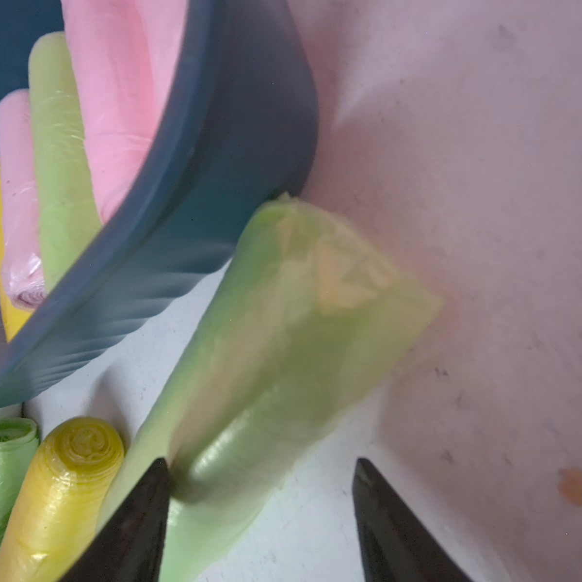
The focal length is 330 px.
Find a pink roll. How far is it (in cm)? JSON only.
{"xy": [22, 265], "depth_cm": 18.0}
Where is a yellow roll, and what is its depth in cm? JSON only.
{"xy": [80, 455], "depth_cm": 17.8}
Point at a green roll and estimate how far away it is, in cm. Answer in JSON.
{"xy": [70, 223], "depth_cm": 15.6}
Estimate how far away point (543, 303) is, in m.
0.082
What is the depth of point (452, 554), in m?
0.093
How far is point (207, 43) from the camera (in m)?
0.063
